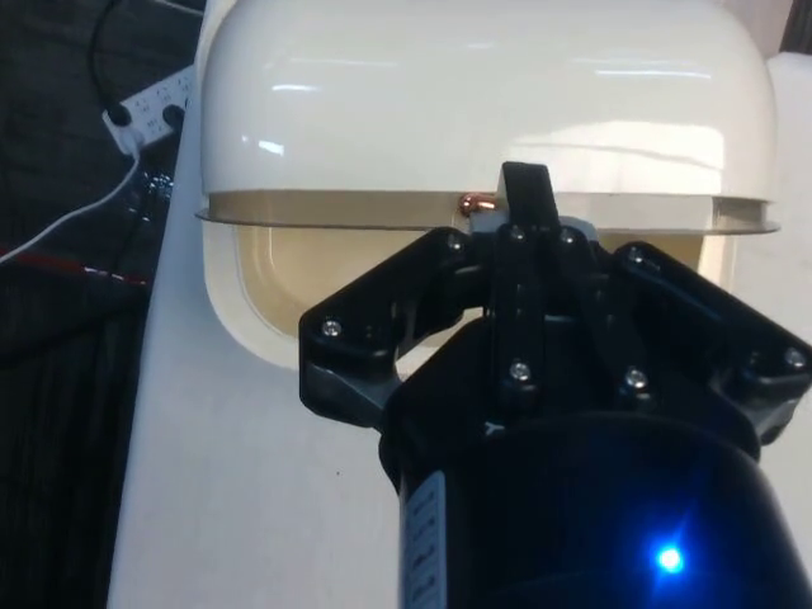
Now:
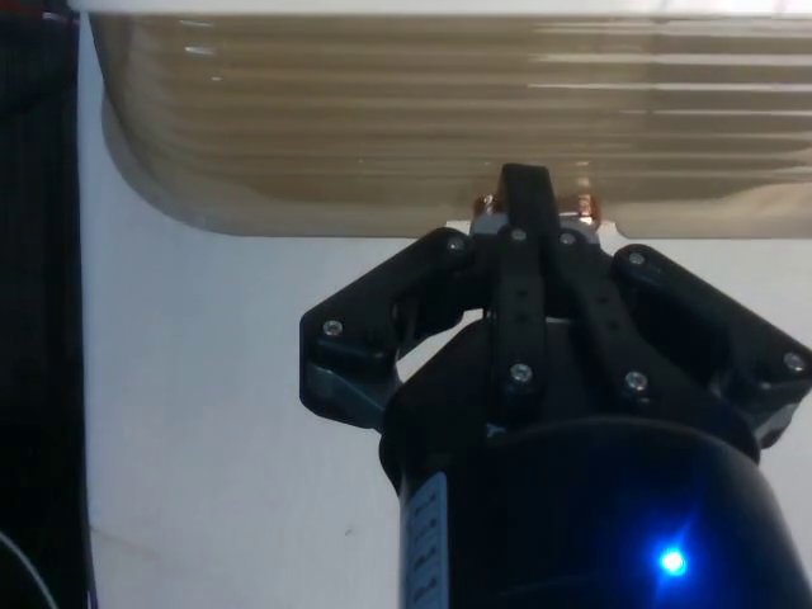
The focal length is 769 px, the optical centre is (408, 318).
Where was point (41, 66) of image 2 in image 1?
[78, 314]
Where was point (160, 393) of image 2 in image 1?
[181, 550]
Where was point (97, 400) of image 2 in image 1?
[124, 556]
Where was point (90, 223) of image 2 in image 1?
[146, 395]
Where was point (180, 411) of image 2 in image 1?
[196, 568]
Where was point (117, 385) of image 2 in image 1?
[144, 541]
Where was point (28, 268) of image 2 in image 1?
[35, 493]
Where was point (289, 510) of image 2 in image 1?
out of view
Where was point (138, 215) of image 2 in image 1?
[187, 387]
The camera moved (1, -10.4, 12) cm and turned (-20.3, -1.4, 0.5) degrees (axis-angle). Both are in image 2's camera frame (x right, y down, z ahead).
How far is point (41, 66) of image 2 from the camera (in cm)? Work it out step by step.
Same point in image 1: (78, 314)
Lens distortion: small
Corrected for the turn = (78, 314) rotated by (20.3, 1.4, -0.5) degrees = (78, 34)
Disparity in x = 78 - 41 = 37 px
Pixels from centre = 78 - 408 = -330 px
Depth = (focal length × move right - pixels from centre × move ahead) / disparity = (769 × 1 - (-330) × 12) / 37 = (769 - (-3960)) / 37 = 4729 / 37 = 127.8 cm
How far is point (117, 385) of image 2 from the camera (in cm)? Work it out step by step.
Same point in image 1: (144, 541)
Lens distortion: small
Corrected for the turn = (144, 541) rotated by (20.3, 1.4, -0.5) degrees = (175, 264)
Disparity in y = 264 - 385 = -121 px
Pixels from centre = 264 - 318 = -54 px
Depth = (focal length × move down - pixels from centre × move ahead) / disparity = (769 × (-10.4) - (-54) × 12) / (-121) = (-7997.6 - (-648)) / (-121) = -7349.6 / (-121) = 60.7 cm
